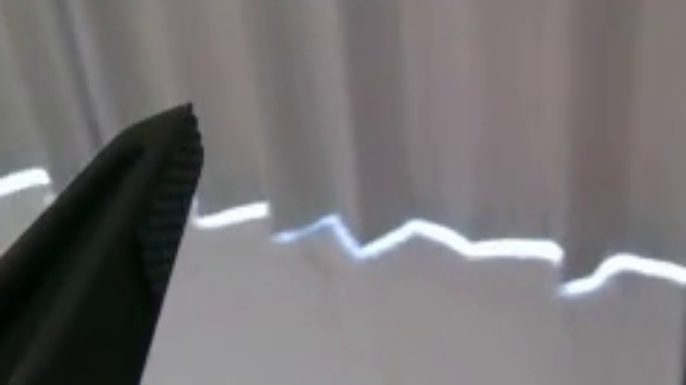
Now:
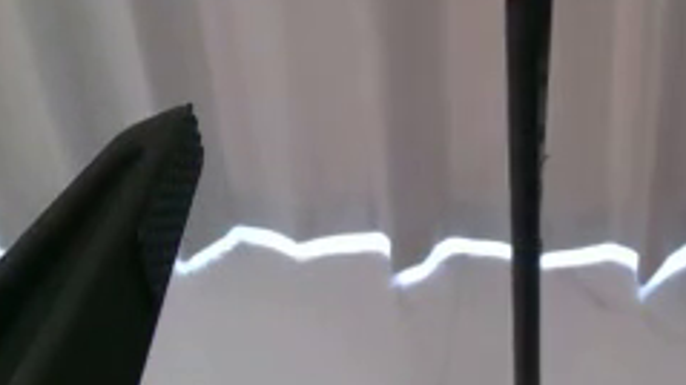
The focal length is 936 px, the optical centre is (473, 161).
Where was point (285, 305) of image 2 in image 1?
[454, 302]
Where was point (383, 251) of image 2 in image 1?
[553, 260]
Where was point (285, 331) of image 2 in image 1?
[451, 327]
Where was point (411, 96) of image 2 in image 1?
[597, 108]
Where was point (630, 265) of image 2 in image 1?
out of view
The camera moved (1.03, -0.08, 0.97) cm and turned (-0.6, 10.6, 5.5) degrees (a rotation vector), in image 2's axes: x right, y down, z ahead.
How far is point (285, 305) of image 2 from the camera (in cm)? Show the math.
In image 1: (454, 302)
Lens distortion: small
Without the rotation = (454, 302) rotated by (0.6, -10.6, -5.5) degrees = (292, 304)
Parallax in x = 292 − 285 = 7 px, too small to triangulate
Estimated depth ≈ 152.4 cm
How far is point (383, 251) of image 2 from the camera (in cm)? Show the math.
In image 1: (553, 260)
Lens distortion: small
Without the rotation = (553, 260) rotated by (0.6, -10.6, -5.5) degrees = (388, 250)
Parallax in x = 388 − 383 = 5 px, too small to triangulate
Estimated depth ≈ 163.2 cm
